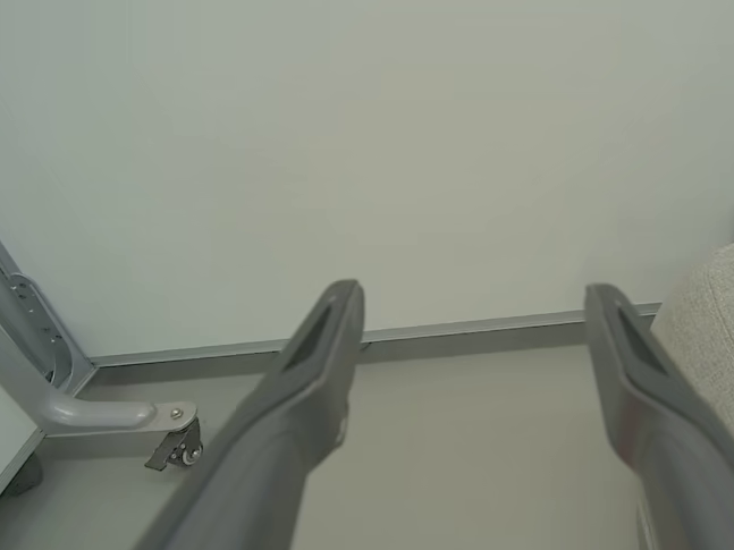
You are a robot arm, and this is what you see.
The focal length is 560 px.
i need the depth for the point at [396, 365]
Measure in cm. Around 83.1 cm
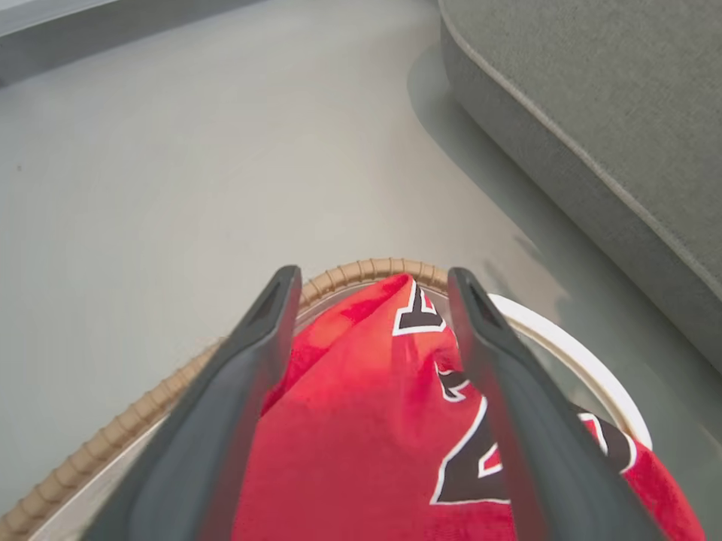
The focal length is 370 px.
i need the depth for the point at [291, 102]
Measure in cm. Around 40.4 cm
